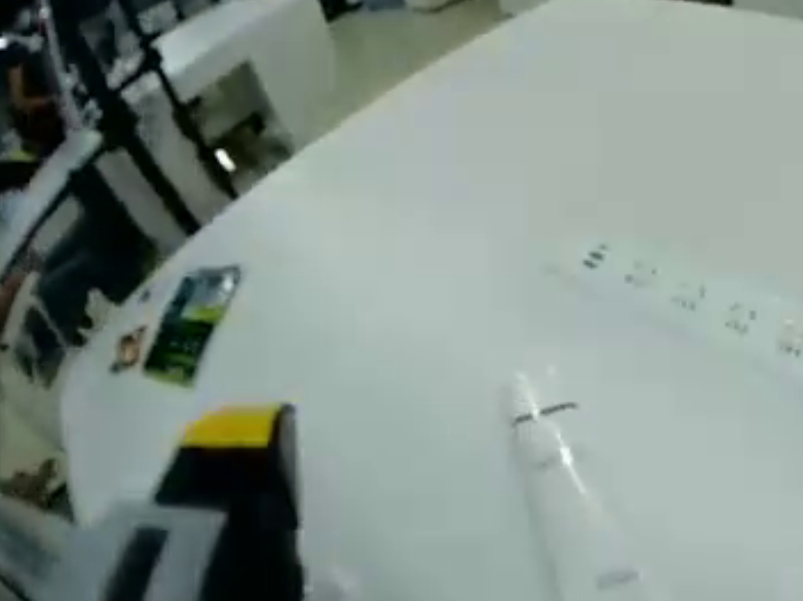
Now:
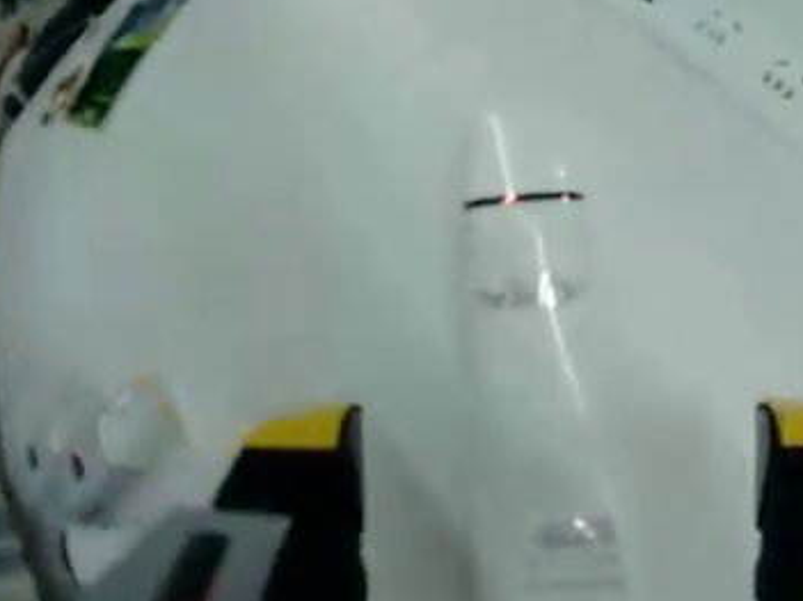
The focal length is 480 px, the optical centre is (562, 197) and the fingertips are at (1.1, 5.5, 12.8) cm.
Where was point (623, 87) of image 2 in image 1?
[587, 333]
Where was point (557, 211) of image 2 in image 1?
[564, 415]
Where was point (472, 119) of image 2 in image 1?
[501, 372]
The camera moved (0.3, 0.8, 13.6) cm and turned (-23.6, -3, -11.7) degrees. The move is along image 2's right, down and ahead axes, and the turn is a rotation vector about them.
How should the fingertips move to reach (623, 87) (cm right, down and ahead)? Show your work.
Same point in image 1: (587, 333)
Lens distortion: too large to triangulate
Depth by eye ≈ 20.4 cm
Right of the camera ≈ 2.7 cm
Down from the camera ≈ -4.8 cm
From the fingertips = (right, down, depth) - fingertips = (2.7, -4.8, 20.4) - (1.1, 5.5, 12.8) = (1.6, -10.3, 7.6) cm
Between the fingers? no
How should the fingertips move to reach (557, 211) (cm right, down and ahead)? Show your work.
Same point in image 1: (564, 415)
Lens distortion: too large to triangulate
Depth by eye ≈ 18.0 cm
Right of the camera = (x - centre x) · depth / focal length = (557 - 562) · 18.0 / 480 = -0.2 cm
Down from the camera = (y - centre y) · depth / focal length = (211 - 197) · 18.0 / 480 = 0.5 cm
From the fingertips = (right, down, depth) - fingertips = (-0.2, 0.5, 18.0) - (1.1, 5.5, 12.8) = (-1.3, -5.0, 5.2) cm
Between the fingers? no
